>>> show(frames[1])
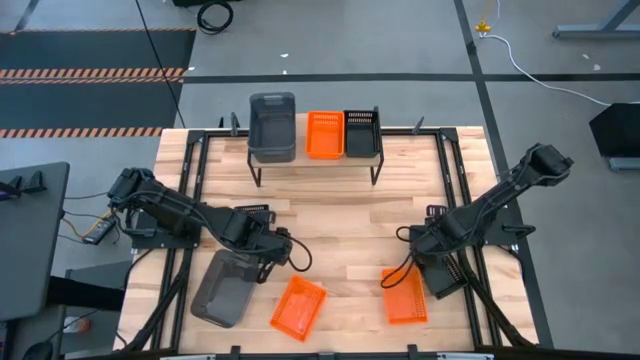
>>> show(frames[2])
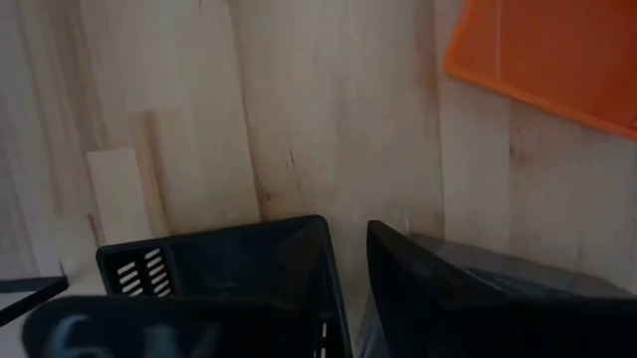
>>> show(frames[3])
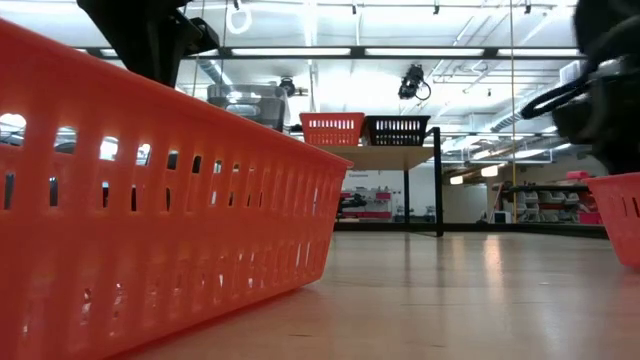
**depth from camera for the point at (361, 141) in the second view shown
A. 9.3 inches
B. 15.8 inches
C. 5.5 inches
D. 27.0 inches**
A

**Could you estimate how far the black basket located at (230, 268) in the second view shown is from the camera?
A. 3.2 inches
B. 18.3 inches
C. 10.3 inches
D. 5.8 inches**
C

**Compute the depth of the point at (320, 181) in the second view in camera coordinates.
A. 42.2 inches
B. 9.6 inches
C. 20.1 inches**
B

